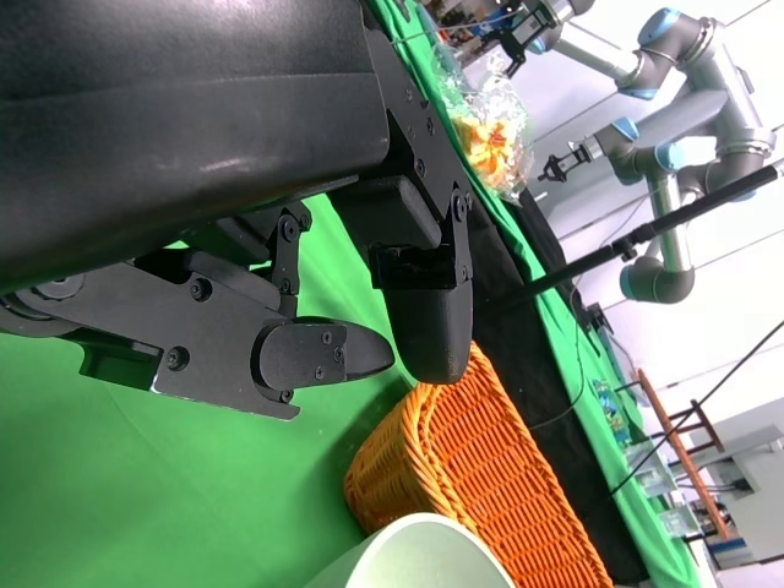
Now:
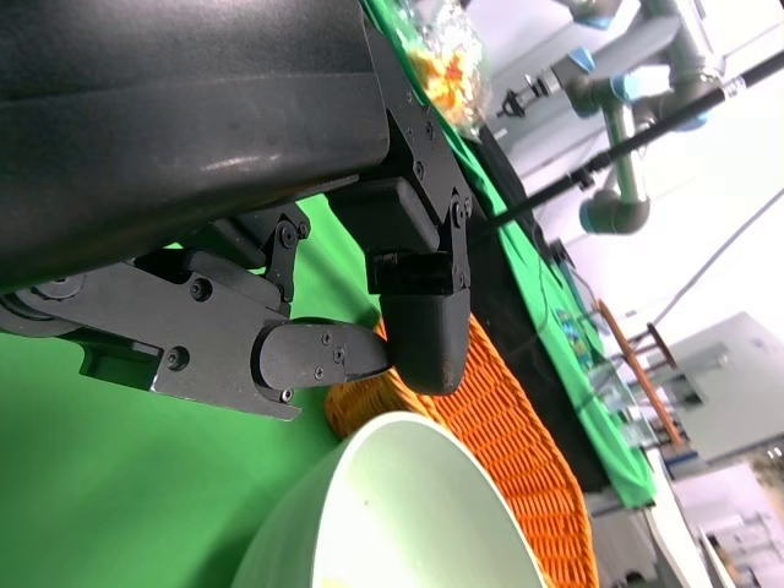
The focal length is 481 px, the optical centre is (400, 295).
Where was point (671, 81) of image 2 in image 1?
[718, 152]
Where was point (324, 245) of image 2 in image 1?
[356, 309]
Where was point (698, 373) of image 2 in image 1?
[748, 457]
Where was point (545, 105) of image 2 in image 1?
[587, 171]
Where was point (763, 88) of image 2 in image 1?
out of view
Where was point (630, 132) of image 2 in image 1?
[674, 202]
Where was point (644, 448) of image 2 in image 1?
[688, 540]
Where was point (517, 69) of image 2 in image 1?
[560, 134]
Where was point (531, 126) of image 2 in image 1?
[572, 190]
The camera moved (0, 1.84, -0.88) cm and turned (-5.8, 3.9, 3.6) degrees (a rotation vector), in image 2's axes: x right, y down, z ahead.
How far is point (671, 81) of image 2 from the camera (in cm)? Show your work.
Same point in image 1: (718, 152)
Lens distortion: small
With the camera's turn undone = (718, 152) rotated by (5.8, -3.9, -3.6) degrees = (673, 85)
Parallax in y = 85 − 81 = 4 px, too small to triangulate
Depth by eye ≈ 134.1 cm
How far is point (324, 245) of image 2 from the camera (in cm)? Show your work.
Same point in image 1: (356, 309)
Lens distortion: small
With the camera's turn undone = (356, 309) rotated by (5.8, -3.9, -3.6) degrees = (322, 264)
Parallax in y = 264 − 245 = 19 px
Pixels from centre = 264 − 295 = -31 px
Depth = (focal length × move down − pixels from centre × move ahead) ÷ parallax = (481 × 1.84 − (-31) × (-0.88)) ÷ 19 = (885.04 − 27.28) ÷ 19 = 857.76 ÷ 19 = 45.1 cm
